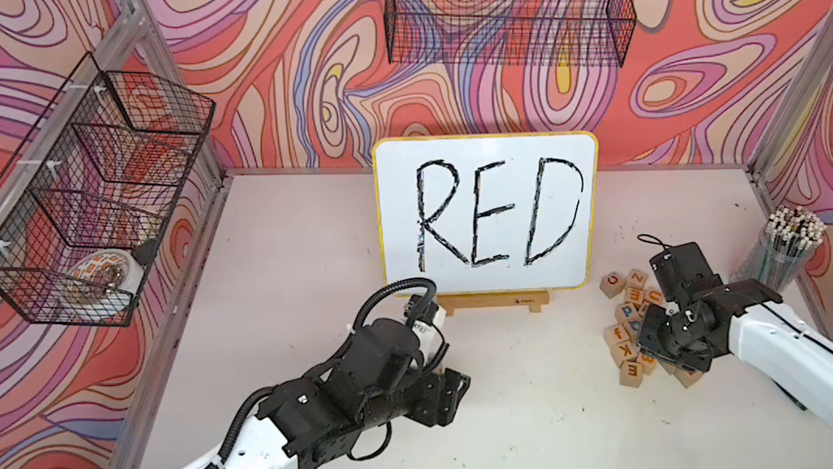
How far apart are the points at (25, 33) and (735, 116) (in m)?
1.21
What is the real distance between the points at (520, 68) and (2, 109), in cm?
79.5
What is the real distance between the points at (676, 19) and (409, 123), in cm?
54.0
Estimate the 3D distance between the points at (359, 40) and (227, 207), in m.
0.45
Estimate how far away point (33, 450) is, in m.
0.74
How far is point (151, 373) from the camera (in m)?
0.98
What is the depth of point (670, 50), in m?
1.06
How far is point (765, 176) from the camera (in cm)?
125.6
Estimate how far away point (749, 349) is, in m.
0.58
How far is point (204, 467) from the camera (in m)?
0.49
